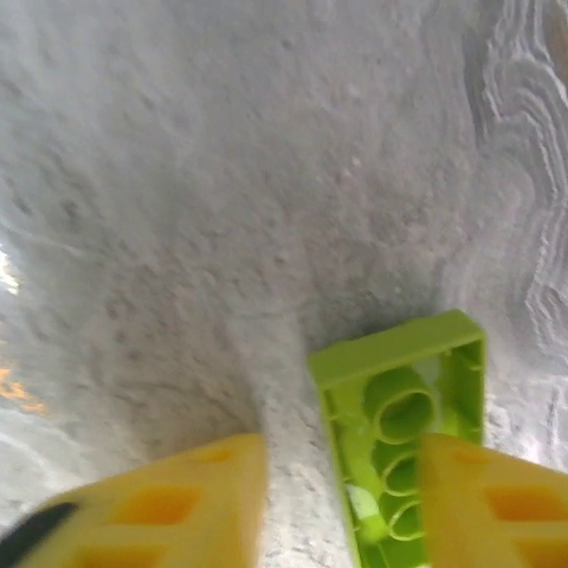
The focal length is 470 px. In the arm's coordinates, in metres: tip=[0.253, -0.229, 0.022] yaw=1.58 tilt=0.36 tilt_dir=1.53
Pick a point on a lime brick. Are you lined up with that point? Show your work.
Lime brick: at (400, 402)
Where the gripper would land: (341, 459)
Gap right in the picture: about 0.012 m
Gap up in the picture: about 0.011 m
Picture right, in the arm's axes = (cos(yaw), sin(yaw)) = (cos(1.58), sin(1.58)) = (-0.009, 1.000)
Picture up, in the arm's axes = (-sin(yaw), cos(yaw)) = (-1.000, -0.009)
Move = gap right * picture right + gap up * picture up = 0.012 * (-0.009, 1.000) + 0.011 * (-1.000, -0.009) = (-0.011, 0.012) m
Target = tip + move = (0.253, -0.229) + (-0.011, 0.012) = (0.242, -0.217) m
Distance to move = sqrt((-0.011)^2 + 0.012^2) = 0.016 m
Lined up (within 0.02 m)? 0.016 < 0.02, so yes
